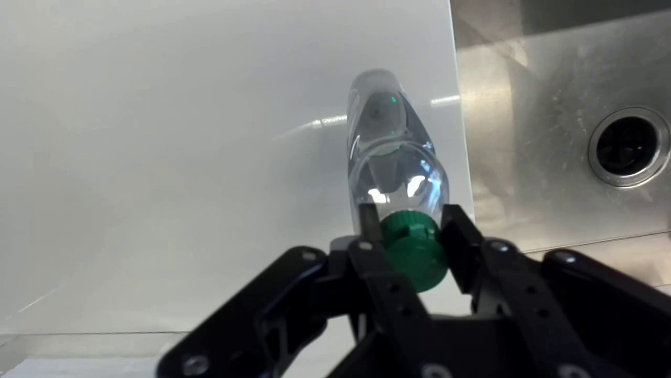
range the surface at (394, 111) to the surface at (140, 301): 15.9 inches.
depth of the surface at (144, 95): 16.0 inches.
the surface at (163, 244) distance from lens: 17.4 inches.
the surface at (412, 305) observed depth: 3.6 inches.
